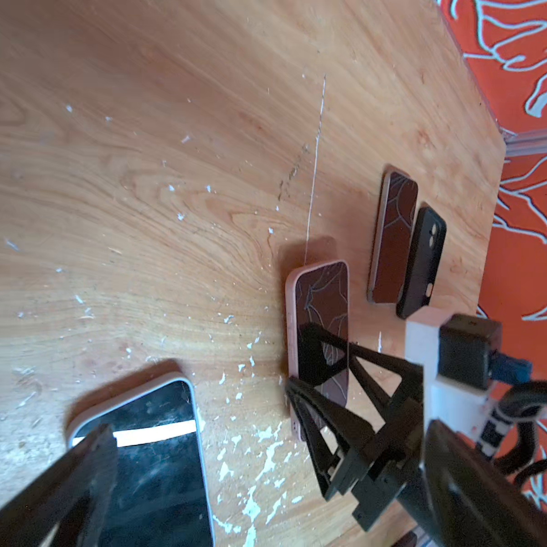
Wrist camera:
1. Is the gripper positioned right of where the dark phone case near (x=424, y=259) is? Write 1 for yes and 0 for no.
0
2. relative to the dark phone case near (x=424, y=259), is the bare phone near (x=317, y=283) left or right in the picture?
left
3. If the dark phone case near (x=424, y=259) is the reference, is the bare phone near (x=317, y=283) farther from the camera or closer?
closer
